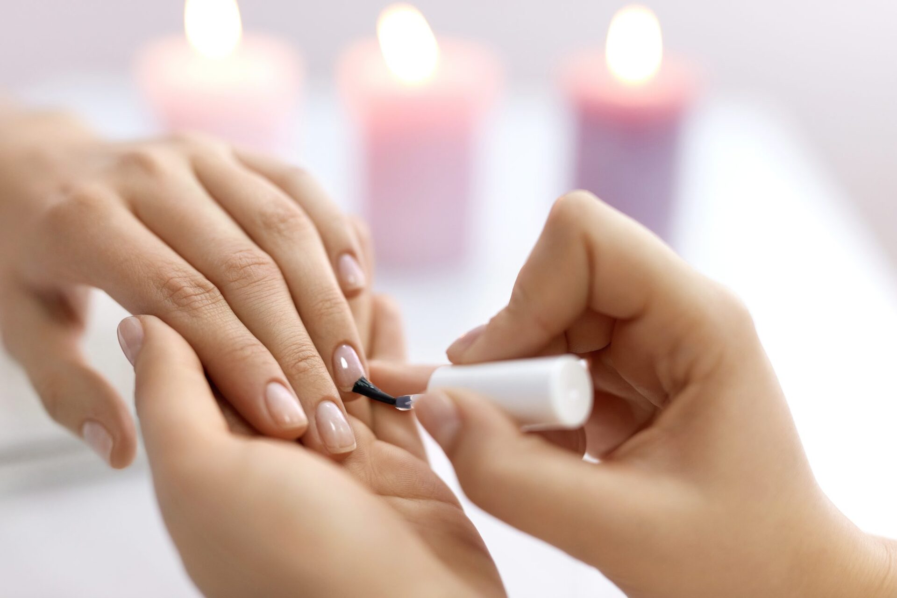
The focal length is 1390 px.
Question: So how long's the pink candle @ x=417, y=135, in metres? Just the number.
Answer: 0.092

Question: Is the white bottle cap nearer to the camera than the candle @ x=630, y=117, or the other way round?
Answer: white bottle cap

Question: how long the candle @ x=630, y=117 in real life
Measure in metres. Just the number.
Answer: 0.075

Question: Width across the white bottle cap, please. Measure in metres. Just the number.
Answer: 0.015

